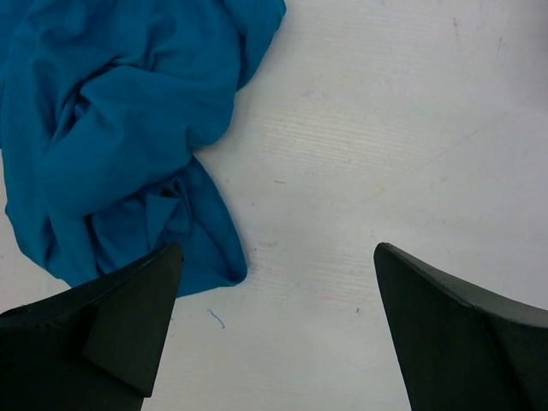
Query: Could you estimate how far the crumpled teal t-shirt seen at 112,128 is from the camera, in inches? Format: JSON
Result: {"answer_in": 9.1}
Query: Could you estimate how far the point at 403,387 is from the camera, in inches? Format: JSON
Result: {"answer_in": 12.9}
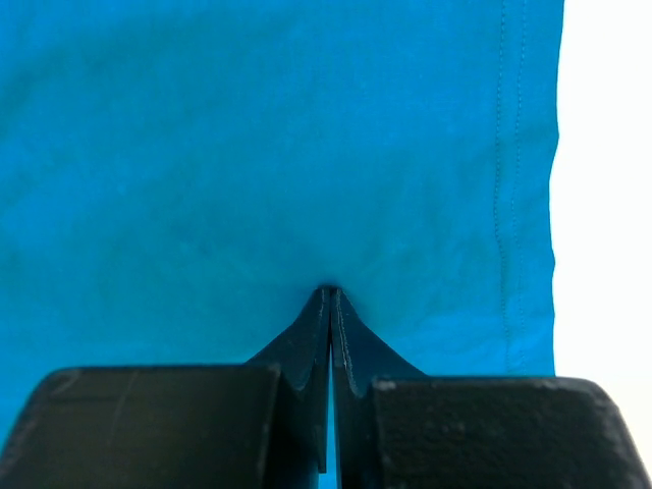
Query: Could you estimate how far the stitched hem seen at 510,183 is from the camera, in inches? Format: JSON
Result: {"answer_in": 5.5}
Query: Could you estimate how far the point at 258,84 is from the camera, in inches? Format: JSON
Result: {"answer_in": 4.8}
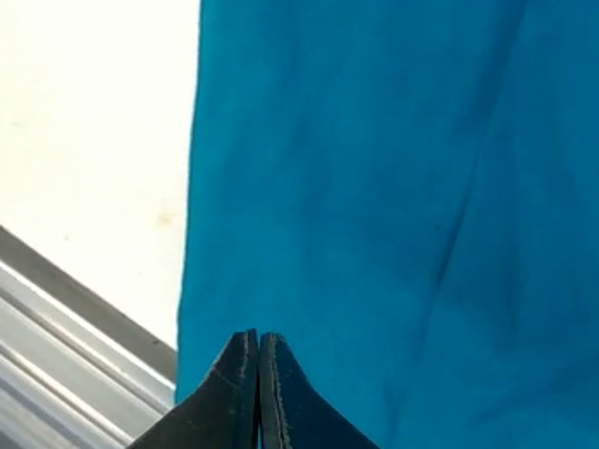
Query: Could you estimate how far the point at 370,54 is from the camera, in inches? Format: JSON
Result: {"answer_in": 7.3}
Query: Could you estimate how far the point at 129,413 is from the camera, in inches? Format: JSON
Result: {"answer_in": 10.9}
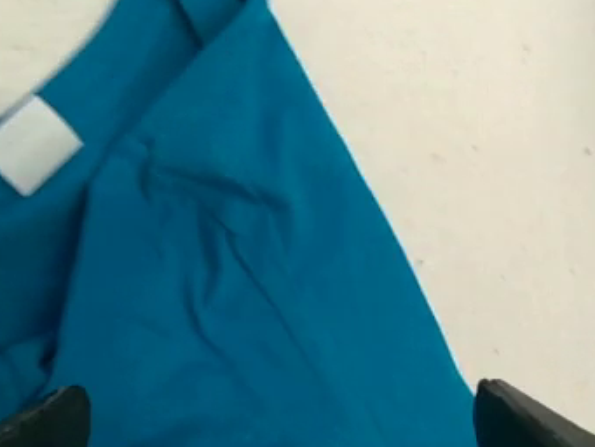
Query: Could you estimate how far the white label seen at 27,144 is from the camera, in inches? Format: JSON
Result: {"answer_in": 9.1}
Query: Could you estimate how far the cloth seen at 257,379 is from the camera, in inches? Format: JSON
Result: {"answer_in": 10.4}
